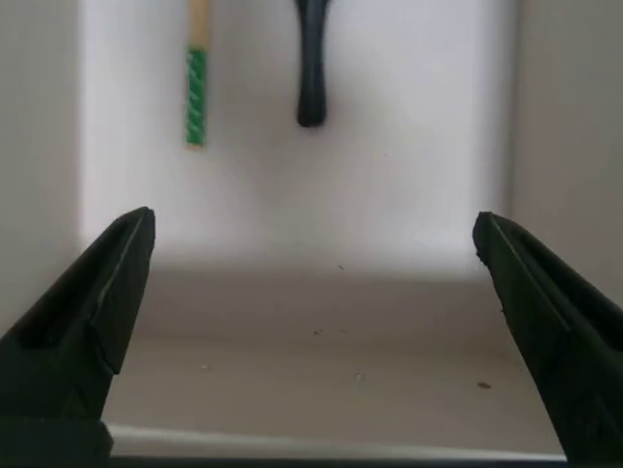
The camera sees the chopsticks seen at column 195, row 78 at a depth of 30.7 cm.
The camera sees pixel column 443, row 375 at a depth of 29.8 cm.
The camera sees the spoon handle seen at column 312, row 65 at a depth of 30.2 cm.
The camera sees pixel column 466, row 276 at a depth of 32.7 cm.
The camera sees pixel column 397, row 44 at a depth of 30.9 cm.
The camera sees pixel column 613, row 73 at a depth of 22.1 cm.
